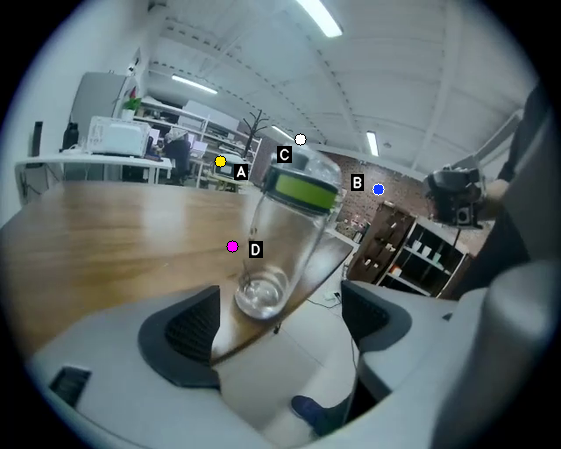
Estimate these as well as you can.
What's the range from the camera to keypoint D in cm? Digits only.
26
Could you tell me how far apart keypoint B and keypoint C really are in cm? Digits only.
345
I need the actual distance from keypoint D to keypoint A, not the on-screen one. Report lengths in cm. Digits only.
132
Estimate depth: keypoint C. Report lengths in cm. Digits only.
473
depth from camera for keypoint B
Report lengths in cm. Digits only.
353
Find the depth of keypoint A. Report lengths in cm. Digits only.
124
